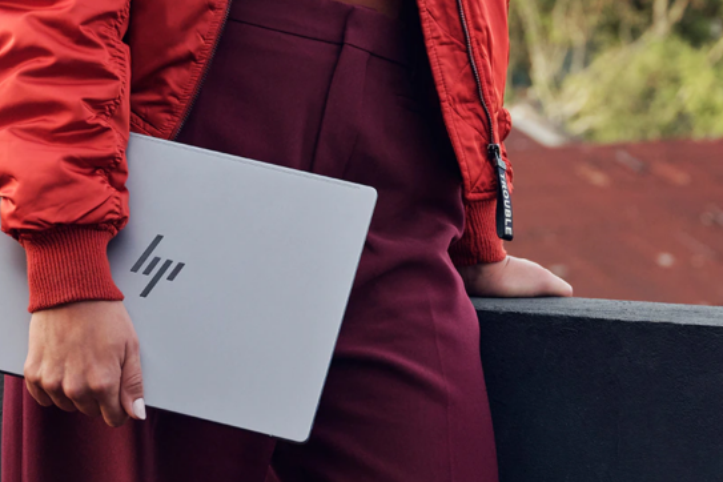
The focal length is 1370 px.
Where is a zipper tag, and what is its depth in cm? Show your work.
Position in the image: (502, 195)
Edges: (495, 144), (507, 240)
Size in pixels = √((507 - 495)² + (240 - 144)²) = 97 px
Real size ≈ 8.7 cm
Depth = focal length × real size / size in pixels = 1370 × 8.7 / 97 = 122.9 cm
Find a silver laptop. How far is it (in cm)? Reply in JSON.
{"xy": [199, 286], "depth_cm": 109.7}
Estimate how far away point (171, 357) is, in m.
1.08
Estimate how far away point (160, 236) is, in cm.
110.7
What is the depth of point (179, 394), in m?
1.08
